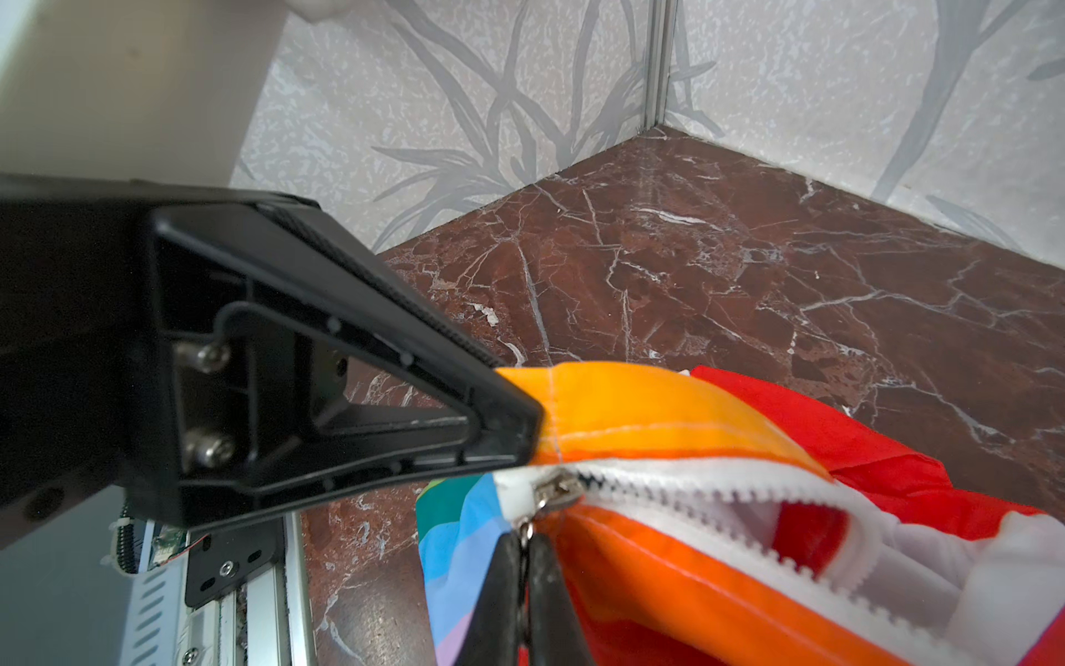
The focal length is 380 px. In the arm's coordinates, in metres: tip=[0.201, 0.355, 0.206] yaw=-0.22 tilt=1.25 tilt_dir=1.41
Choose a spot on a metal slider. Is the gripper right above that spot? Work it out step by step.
Metal slider: pixel (556, 490)
Going straight down, the gripper lands at: (569, 655)
Gap right in the picture ~ 0.013 m (measured parallel to the ground, though from here the point appears left of the landing spot)
Gap up in the picture ~ 0.008 m
Picture right, in the arm's axes = (cos(yaw), sin(yaw)) = (cos(-0.22), sin(-0.22)) = (0.976, -0.218)
Picture up, in the arm's axes = (-sin(yaw), cos(yaw)) = (0.218, 0.976)
Move = gap right * picture right + gap up * picture up = 0.013 * (0.976, -0.218) + 0.008 * (0.218, 0.976) = (0.014, 0.005) m
Target = tip + move = (0.201, 0.355) + (0.014, 0.005) = (0.215, 0.360) m
Distance to move = sqrt(0.014**2 + 0.005**2) = 0.015 m
Lined up (within 0.02 m)? 0.015 < 0.02, so yes
